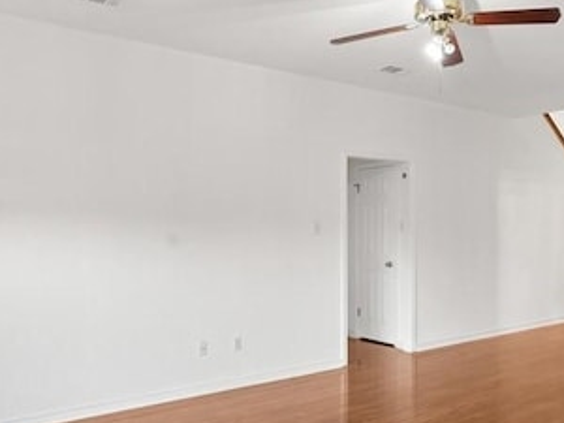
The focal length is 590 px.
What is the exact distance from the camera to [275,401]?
452cm

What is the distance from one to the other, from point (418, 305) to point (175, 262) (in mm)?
2756

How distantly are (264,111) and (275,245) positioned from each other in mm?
1159

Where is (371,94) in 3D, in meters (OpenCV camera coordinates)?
(0.90, -1.14, 5.86)

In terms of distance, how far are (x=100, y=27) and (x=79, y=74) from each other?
0.35 m

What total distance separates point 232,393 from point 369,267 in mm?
2534

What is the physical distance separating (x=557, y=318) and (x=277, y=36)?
18.5 ft

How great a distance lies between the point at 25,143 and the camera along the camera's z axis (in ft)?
13.7

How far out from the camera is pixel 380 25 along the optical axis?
4.03 m

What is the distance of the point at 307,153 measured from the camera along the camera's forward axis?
547cm

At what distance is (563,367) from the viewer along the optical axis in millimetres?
5245

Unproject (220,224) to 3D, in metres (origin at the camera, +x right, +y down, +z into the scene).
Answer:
(-0.48, 0.12, 4.96)

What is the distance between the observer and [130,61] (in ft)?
15.0

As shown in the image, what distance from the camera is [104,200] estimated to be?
174 inches

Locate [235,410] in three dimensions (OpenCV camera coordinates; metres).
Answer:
(-0.33, 1.46, 4.32)

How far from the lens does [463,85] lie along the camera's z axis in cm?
559

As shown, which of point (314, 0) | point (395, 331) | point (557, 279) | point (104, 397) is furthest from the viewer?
point (557, 279)

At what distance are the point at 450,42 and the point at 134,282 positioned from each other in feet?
9.19

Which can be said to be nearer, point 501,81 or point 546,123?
point 501,81

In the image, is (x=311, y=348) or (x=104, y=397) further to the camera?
(x=311, y=348)

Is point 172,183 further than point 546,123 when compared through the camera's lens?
No

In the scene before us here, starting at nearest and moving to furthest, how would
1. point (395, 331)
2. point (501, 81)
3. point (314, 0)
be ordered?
point (314, 0)
point (501, 81)
point (395, 331)

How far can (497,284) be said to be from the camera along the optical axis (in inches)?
271
